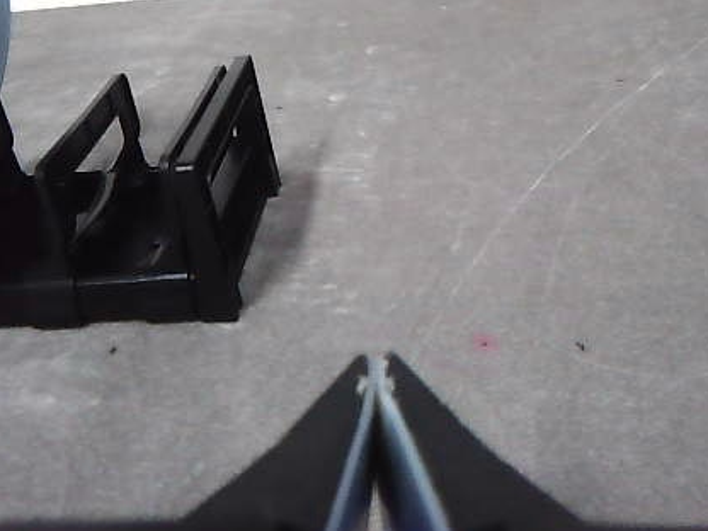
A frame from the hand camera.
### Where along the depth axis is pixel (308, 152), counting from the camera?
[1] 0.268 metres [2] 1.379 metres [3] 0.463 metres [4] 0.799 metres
[3] 0.463 metres

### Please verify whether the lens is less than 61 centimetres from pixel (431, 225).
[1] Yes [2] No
[1] Yes

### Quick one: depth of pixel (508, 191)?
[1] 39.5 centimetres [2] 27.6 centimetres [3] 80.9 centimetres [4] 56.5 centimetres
[1] 39.5 centimetres

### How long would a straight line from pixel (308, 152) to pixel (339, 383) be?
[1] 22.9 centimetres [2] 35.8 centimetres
[2] 35.8 centimetres

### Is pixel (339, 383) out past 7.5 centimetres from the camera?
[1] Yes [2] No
[1] Yes

